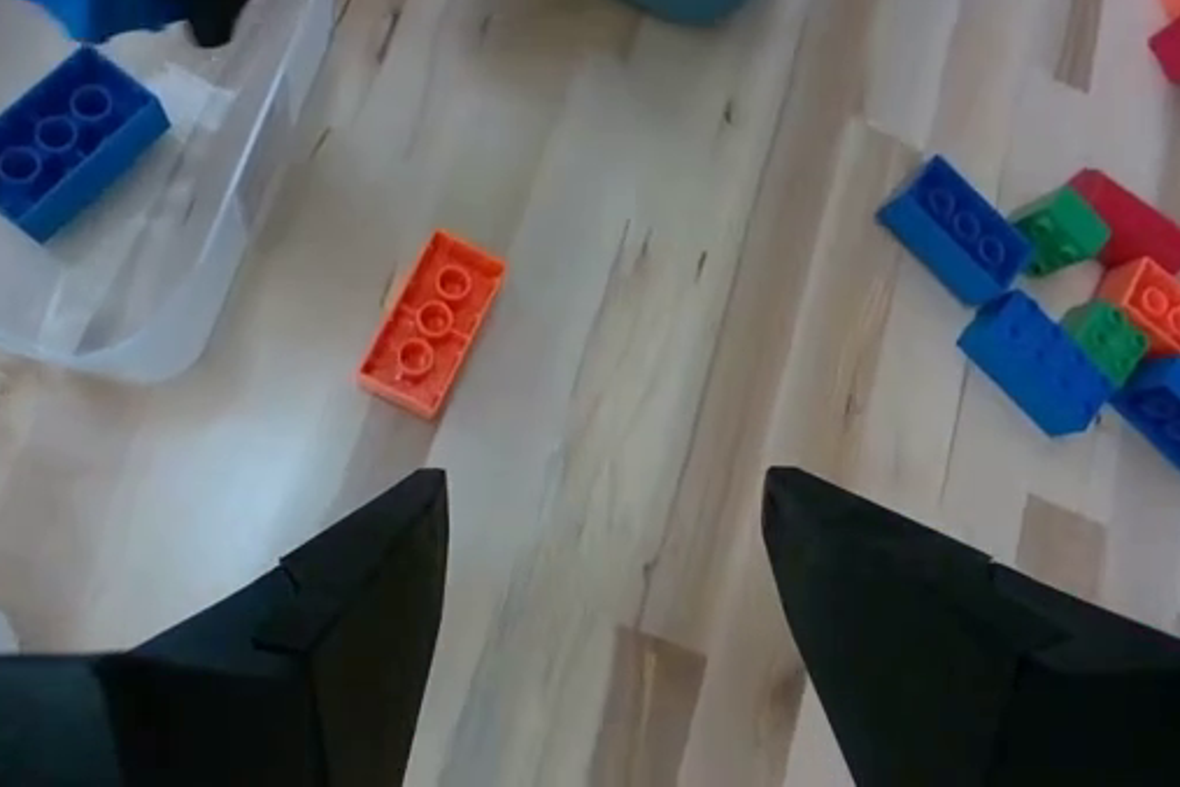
The orange block: how wide? Approximately 3 centimeters
How long would the orange block be if I held it up to a ruler? Approximately 7 centimeters
